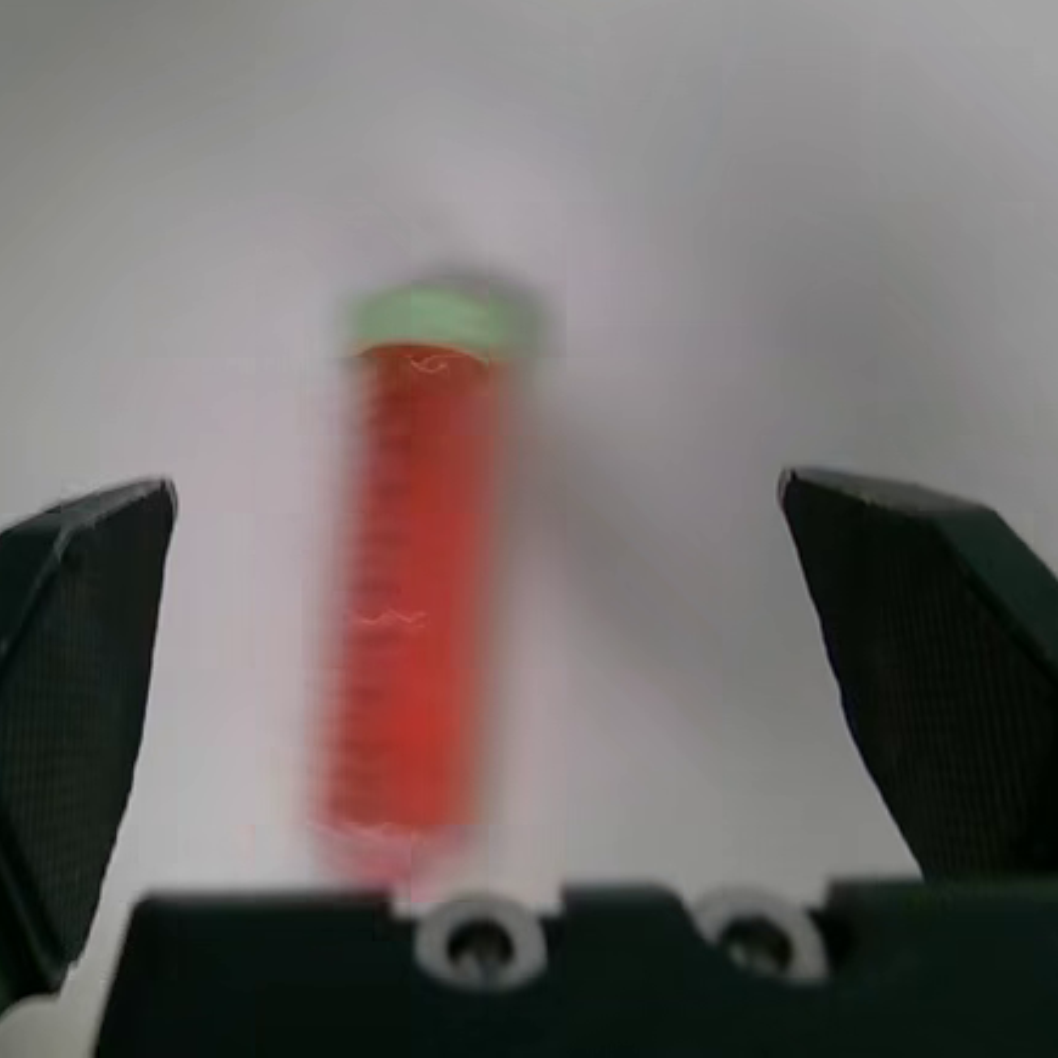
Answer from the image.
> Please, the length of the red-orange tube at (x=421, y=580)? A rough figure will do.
around 11cm
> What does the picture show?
A blurry red tube-shaped object with a light green end lies on a pale grey surface between the dark fingers of a gripper.
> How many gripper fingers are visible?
Two fingers
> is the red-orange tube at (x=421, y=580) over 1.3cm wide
yes
